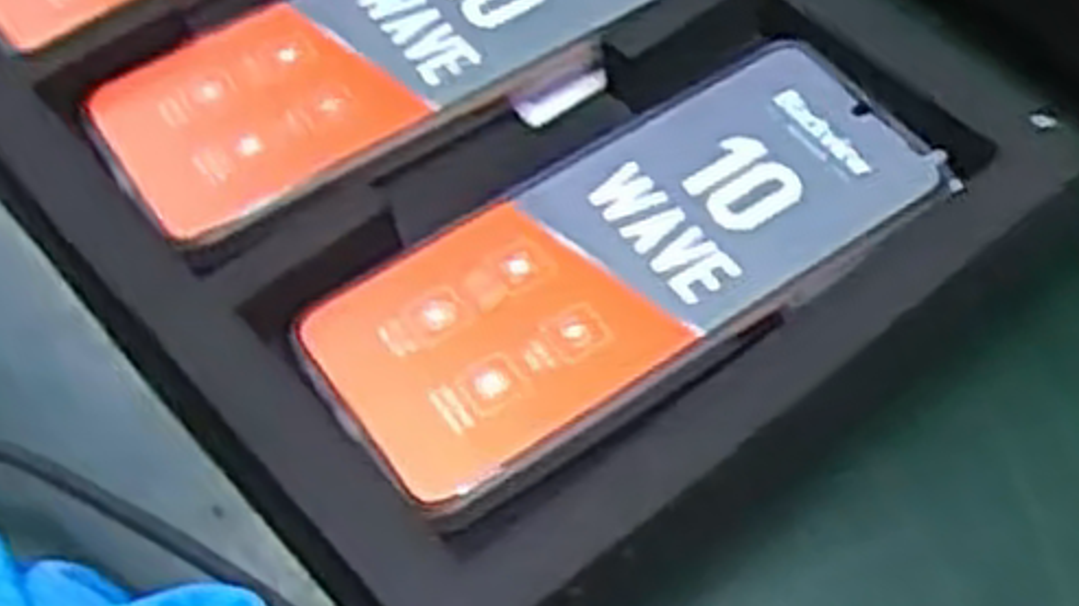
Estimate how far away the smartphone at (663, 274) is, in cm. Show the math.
Opposite edges: (354, 431), (876, 104)
Physical span parallel to the image plane ≈ 16.7 cm
Apparent span = √((876 − 354)² + (431 − 104)²) = 616 px
Focal length ≈ 1650 px
Distance from the camera = focal length × physical span ÷ apparent span = 1650 × 16.7 ÷ 616 = 44.7 cm
